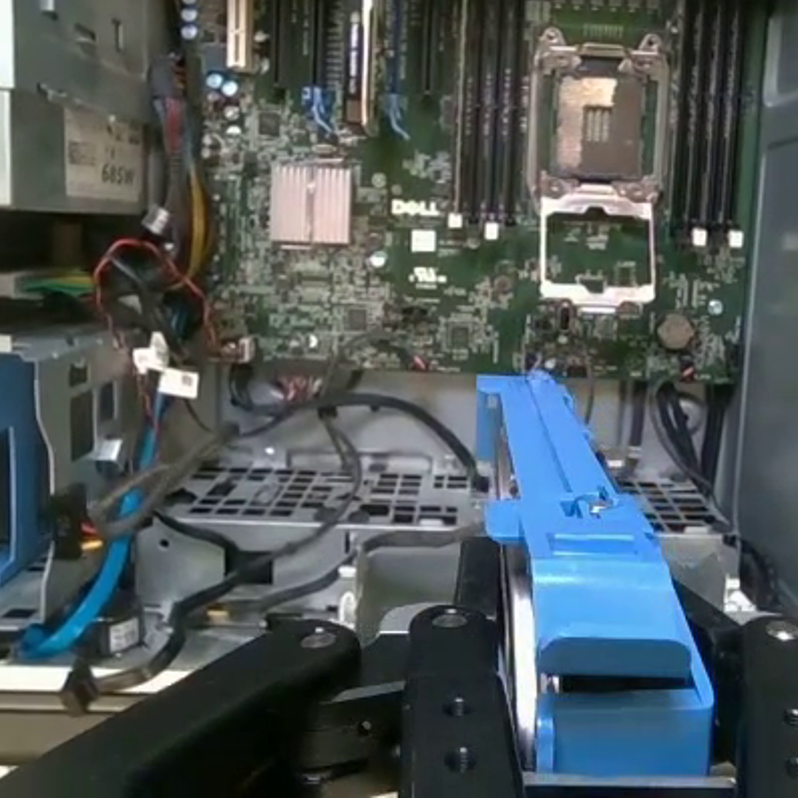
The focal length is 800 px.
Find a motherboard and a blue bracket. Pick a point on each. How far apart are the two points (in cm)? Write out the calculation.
Motherboard: pixel (477, 55), depth ~ 44.6 cm
Blue bracket: pixel (628, 708), depth ~ 10.1 cm
Offset in the image plane ~ 20.2 cm
Depth offset = 44.6 - 10.1 = 34.5 cm
Distance = sqrt(offset in the image plane**2 + depth offset**2) = sqrt(20.2**2 + 34.5**2) = 40.0 cm
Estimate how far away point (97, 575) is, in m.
0.344
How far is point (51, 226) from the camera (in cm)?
42.6
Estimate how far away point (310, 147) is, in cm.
45.0
